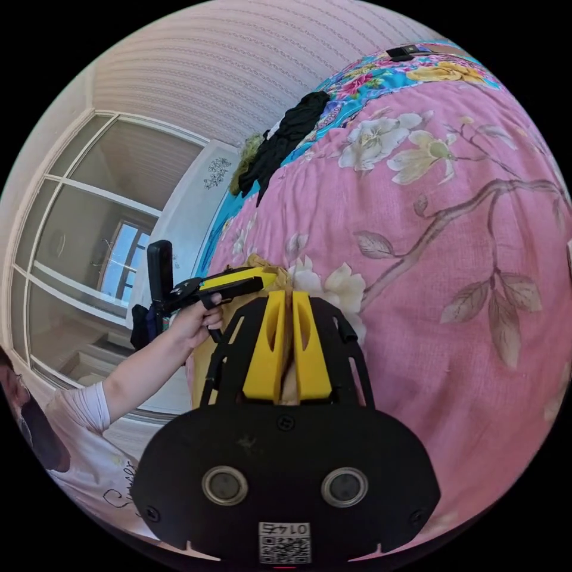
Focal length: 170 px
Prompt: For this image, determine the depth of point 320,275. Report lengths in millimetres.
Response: 165

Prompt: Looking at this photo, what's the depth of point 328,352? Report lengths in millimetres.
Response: 74

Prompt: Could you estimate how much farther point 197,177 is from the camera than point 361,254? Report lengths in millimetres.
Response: 975

